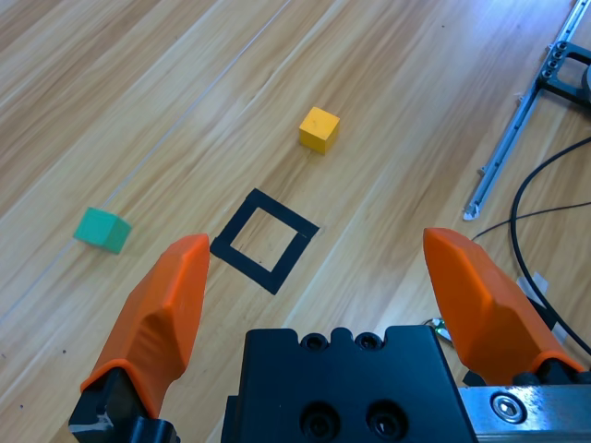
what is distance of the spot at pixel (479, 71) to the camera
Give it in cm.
54.3 cm.
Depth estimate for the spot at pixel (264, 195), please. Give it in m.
0.480 m.
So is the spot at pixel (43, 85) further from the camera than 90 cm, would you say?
No.
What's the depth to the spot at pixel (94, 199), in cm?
48.3 cm.
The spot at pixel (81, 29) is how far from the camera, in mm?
586 mm.
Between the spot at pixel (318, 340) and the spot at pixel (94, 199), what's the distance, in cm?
48.8 cm.
